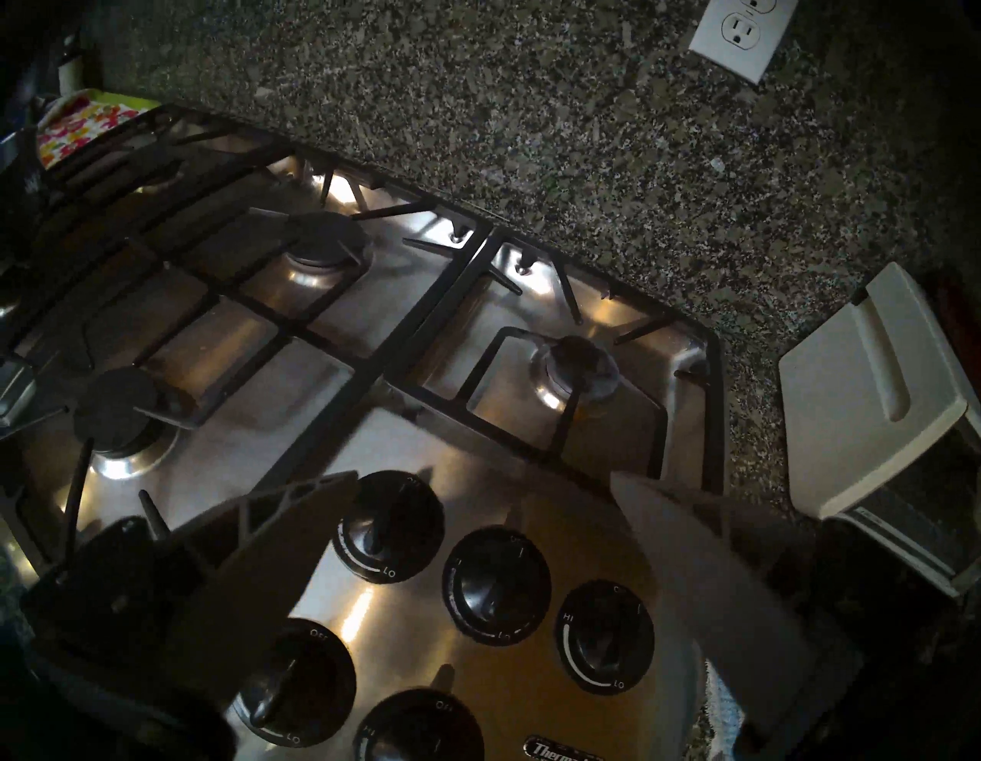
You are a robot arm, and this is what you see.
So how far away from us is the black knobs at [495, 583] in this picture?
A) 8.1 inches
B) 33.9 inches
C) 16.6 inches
A
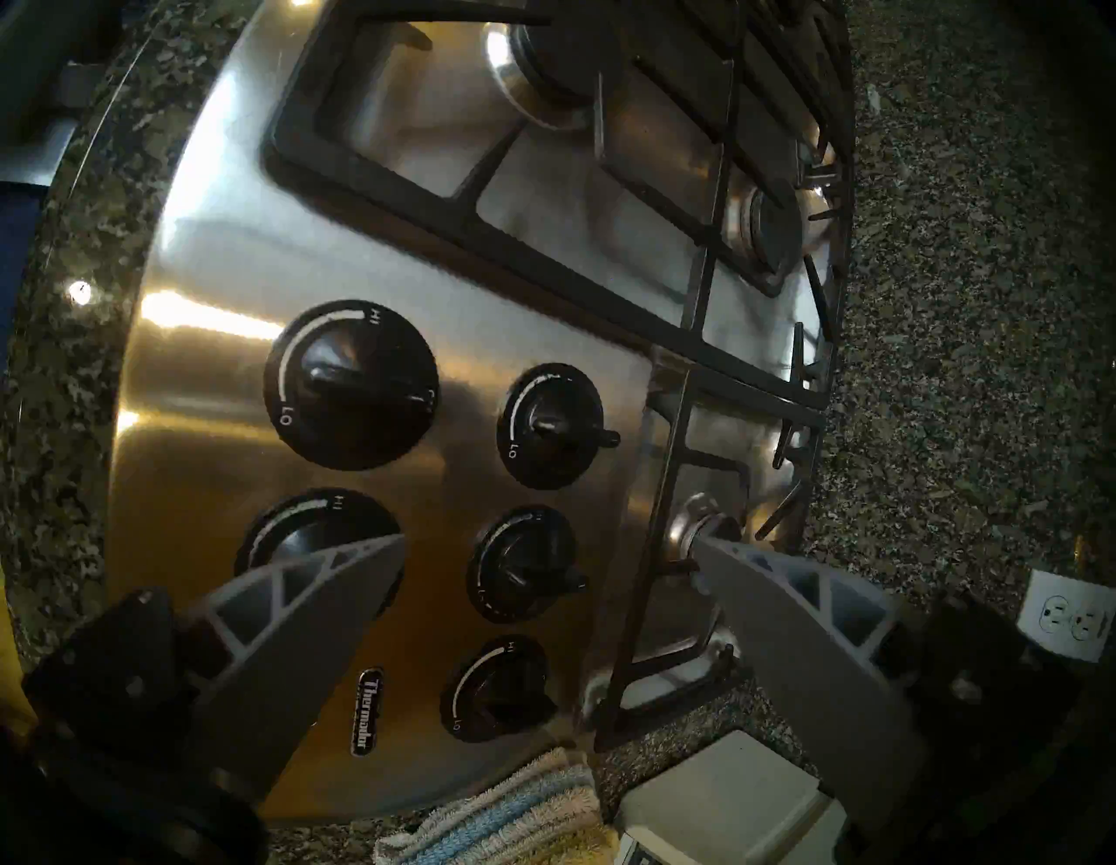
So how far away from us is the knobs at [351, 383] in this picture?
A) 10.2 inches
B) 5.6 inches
B
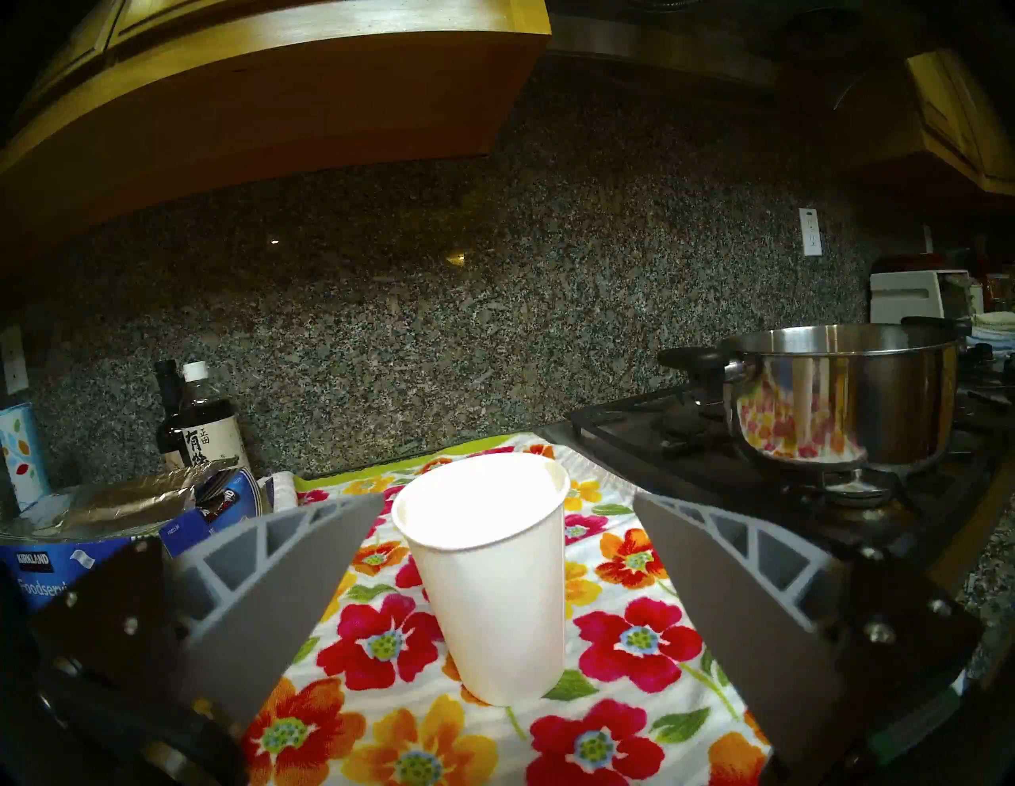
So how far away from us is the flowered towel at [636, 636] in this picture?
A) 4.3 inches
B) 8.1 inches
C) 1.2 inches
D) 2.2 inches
B
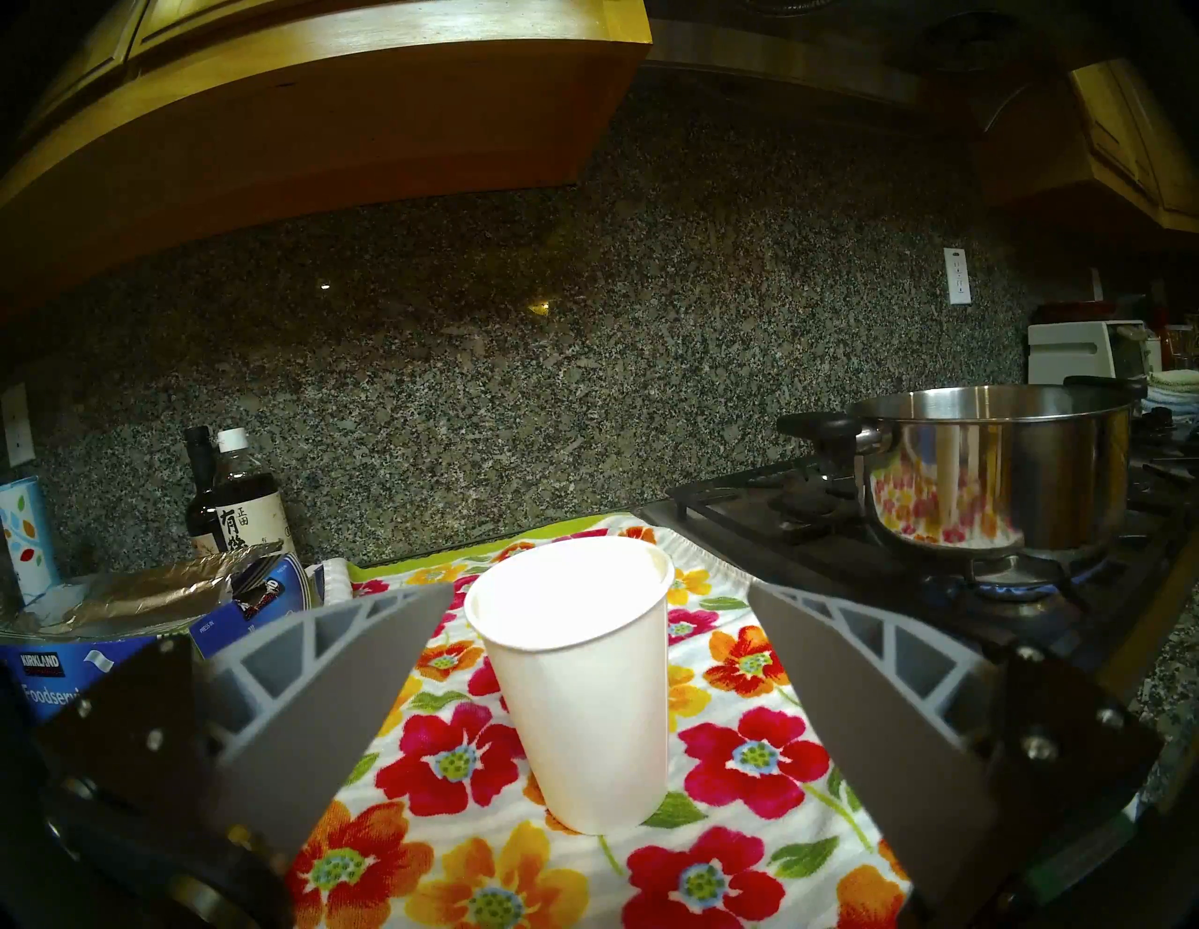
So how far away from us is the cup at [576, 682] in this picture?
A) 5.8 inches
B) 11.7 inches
A
